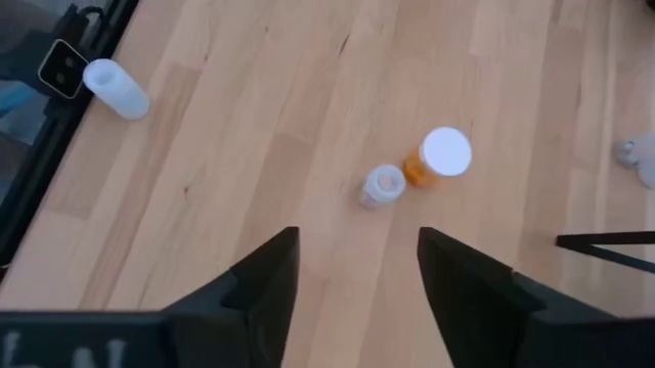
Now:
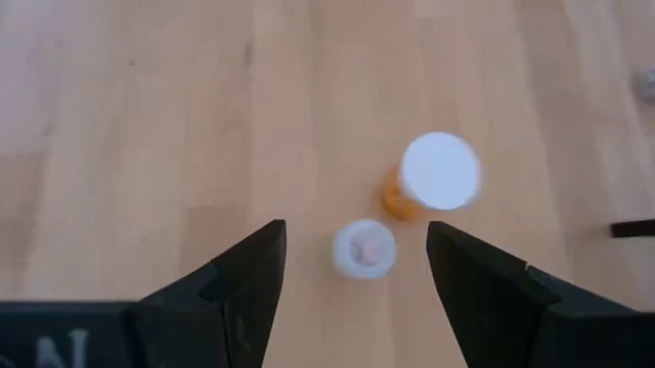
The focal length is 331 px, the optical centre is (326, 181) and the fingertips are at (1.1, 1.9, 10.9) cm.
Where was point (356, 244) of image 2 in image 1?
[382, 175]
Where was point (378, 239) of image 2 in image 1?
[396, 177]
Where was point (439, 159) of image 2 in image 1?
[448, 144]
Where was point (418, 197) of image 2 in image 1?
[428, 165]
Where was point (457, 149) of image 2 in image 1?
[461, 140]
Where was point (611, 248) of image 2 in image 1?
[552, 252]
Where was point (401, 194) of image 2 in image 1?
[418, 161]
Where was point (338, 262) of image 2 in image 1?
[366, 187]
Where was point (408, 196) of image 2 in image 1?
[422, 163]
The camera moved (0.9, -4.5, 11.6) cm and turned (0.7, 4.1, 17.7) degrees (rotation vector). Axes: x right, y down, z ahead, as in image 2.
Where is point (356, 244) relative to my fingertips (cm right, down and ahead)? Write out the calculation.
Match in image 1: (382, 175)
Lens distortion: small
Corrected for the turn = (382, 175) rotated by (-0.7, -4.1, -17.7) degrees = (354, 166)
Parallax in y = 166 - 244 = -78 px
Pixels from centre = 166 - 181 = -15 px
Depth = (focal length * move down - pixels from centre * move ahead) / parallax = (331 * (-4.5) - (-15) * 11.6) / (-78) = (-1489.5 - (-174)) / (-78) = -1315.5 / (-78) = 16.9 cm
Right of the camera = (x - centre x) * depth / focal length = (356 - 326) * 16.9 / 331 = 1.5 cm
Down from the camera = (y - centre y) * depth / focal length = (244 - 181) * 16.9 / 331 = 3.2 cm
From the fingertips = (right, down, depth) - fingertips = (1.5, 3.2, 16.9) - (1.1, 1.9, 10.9) = (0.4, 1.3, 6.0) cm
Between the fingers? no
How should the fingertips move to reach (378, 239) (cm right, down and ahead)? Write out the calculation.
Match in image 1: (396, 177)
Lens distortion: small
Corrected for the turn = (396, 177) rotated by (-0.7, -4.1, -17.7) degrees = (368, 164)
Parallax in y = 164 - 239 = -75 px
Pixels from centre = 164 - 181 = -17 px
Depth = (focal length * move down - pixels from centre * move ahead) / parallax = (331 * (-4.5) - (-17) * 11.6) / (-75) = (-1489.5 - (-197.2)) / (-75) = -1292.3 / (-75) = 17.2 cm
Right of the camera = (x - centre x) * depth / focal length = (378 - 326) * 17.2 / 331 = 2.7 cm
Down from the camera = (y - centre y) * depth / focal length = (239 - 181) * 17.2 / 331 = 3.0 cm
From the fingertips = (right, down, depth) - fingertips = (2.7, 3.0, 17.2) - (1.1, 1.9, 10.9) = (1.6, 1.1, 6.3) cm
Between the fingers? no
